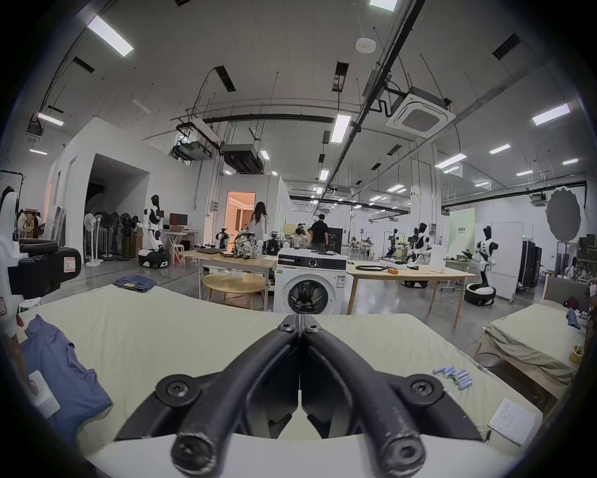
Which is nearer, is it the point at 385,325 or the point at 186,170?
the point at 385,325

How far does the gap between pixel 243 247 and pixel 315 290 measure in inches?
30.73

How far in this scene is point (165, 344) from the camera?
0.459 meters

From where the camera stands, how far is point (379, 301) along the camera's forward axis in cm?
281.3

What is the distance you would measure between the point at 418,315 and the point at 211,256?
9.256 feet

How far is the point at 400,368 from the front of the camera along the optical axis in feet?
1.531

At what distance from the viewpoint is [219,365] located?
45.3cm

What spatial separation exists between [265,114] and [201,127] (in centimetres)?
158.4

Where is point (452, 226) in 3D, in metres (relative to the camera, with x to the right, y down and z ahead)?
(4.378, -0.355, 3.764)

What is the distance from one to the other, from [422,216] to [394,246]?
60.18 inches

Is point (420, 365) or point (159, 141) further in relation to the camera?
point (159, 141)

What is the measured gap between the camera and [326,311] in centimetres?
145.4

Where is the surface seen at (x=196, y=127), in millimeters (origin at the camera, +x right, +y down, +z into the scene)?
(-2513, -2766, 3336)

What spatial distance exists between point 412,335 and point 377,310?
1945 millimetres

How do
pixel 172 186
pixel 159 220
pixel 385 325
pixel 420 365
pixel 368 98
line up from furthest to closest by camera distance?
pixel 172 186
pixel 159 220
pixel 368 98
pixel 385 325
pixel 420 365

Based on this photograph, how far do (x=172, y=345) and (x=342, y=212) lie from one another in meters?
7.820

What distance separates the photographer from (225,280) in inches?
70.43

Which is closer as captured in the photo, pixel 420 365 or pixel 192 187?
pixel 420 365

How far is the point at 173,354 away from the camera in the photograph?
1.405 feet

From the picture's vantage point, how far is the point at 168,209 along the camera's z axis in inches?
175.02

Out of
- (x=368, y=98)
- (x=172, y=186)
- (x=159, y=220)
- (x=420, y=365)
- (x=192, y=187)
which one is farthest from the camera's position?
(x=192, y=187)

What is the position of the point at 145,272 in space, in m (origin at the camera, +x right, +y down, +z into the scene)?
(-2.933, 0.642, 2.513)

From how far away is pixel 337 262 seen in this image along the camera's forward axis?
56.07 inches
